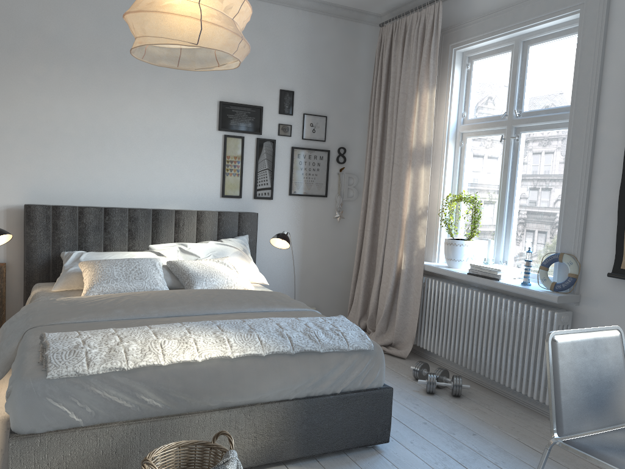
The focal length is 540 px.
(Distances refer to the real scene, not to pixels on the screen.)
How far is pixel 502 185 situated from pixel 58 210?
120 inches

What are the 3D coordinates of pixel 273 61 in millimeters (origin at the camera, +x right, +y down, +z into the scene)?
(-320, -1507, 4472)

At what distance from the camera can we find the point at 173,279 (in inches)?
143

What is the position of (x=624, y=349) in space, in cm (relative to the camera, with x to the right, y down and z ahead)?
(121, 41, 211)

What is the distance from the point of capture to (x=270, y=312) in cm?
309

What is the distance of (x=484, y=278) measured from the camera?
11.5 feet

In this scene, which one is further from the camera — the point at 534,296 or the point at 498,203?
the point at 498,203

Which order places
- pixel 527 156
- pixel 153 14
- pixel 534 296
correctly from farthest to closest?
pixel 527 156
pixel 534 296
pixel 153 14

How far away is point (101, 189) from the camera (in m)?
4.00

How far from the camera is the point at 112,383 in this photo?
206cm

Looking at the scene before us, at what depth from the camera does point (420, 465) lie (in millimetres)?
2540

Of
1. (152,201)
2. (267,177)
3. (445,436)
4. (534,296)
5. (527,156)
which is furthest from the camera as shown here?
(267,177)

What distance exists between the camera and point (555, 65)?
338cm

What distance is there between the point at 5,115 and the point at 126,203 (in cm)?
97

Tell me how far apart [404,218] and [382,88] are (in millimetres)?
1115

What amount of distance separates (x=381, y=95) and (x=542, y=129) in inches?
56.4

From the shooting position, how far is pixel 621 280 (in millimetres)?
2851

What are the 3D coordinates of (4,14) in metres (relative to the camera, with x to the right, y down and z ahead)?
(-2.06, -1.54, 3.62)

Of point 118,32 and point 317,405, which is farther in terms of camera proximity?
point 118,32

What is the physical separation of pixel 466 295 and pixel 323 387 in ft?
5.32

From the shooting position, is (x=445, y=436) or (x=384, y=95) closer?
(x=445, y=436)

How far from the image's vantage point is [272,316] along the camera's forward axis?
299 cm

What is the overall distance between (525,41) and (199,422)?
3.09 m
